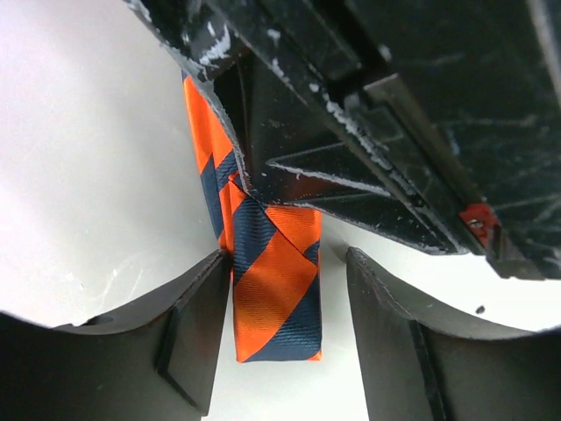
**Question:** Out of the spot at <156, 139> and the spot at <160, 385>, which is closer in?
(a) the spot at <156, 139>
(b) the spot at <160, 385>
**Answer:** b

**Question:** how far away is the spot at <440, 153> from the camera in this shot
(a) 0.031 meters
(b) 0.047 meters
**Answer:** b

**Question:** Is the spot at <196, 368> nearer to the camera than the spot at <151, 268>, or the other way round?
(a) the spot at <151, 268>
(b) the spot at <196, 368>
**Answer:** b

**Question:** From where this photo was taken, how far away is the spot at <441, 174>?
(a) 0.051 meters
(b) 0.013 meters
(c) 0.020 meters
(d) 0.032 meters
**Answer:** a

